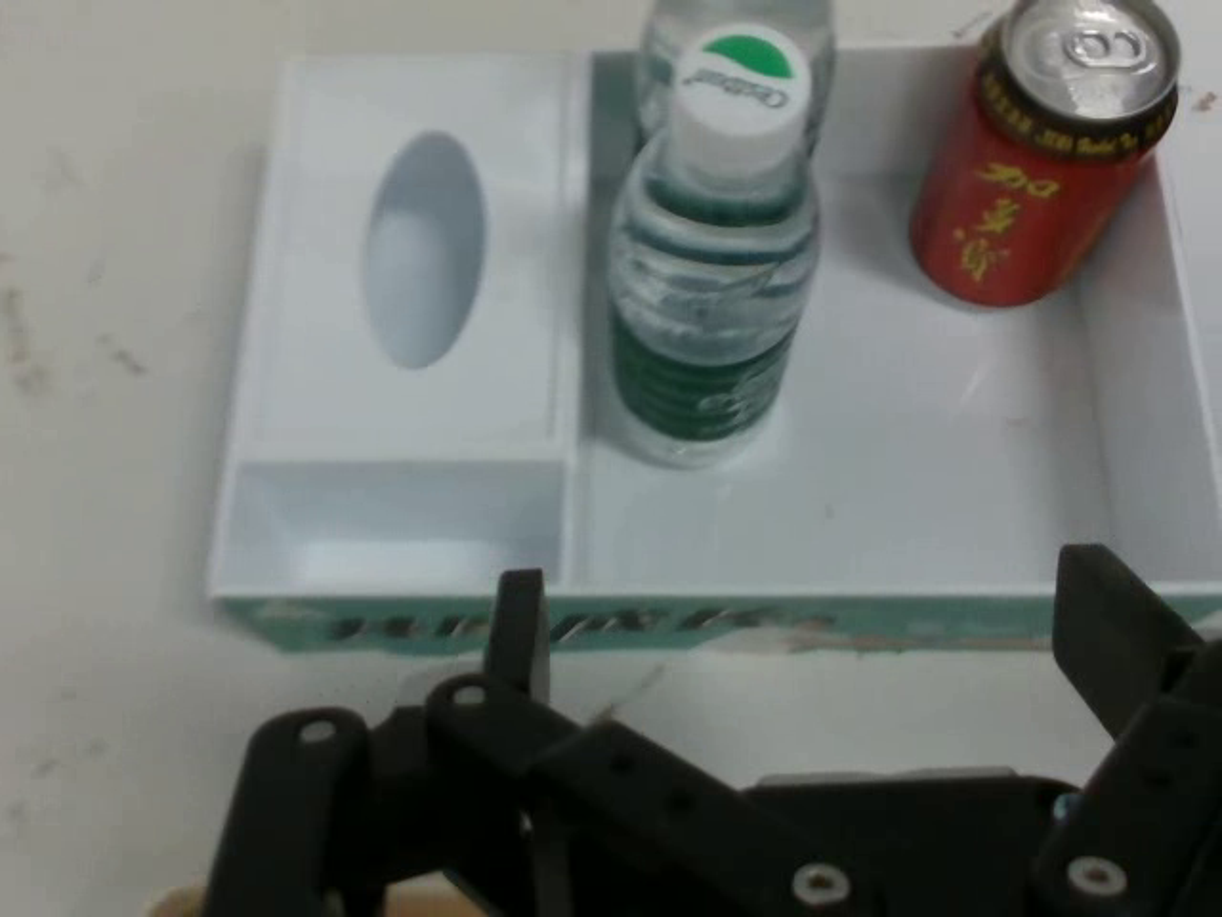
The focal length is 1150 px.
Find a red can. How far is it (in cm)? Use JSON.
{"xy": [1041, 161], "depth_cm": 36.5}
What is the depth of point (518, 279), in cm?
37.5
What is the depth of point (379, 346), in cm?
36.7
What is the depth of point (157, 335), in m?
0.473
